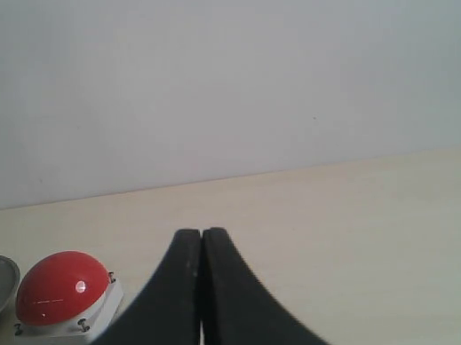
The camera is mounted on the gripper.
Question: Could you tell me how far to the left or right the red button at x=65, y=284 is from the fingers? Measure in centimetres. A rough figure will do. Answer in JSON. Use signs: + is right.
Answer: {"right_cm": -12}

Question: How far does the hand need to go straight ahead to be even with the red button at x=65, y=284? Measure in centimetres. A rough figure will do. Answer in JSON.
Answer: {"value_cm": 24}

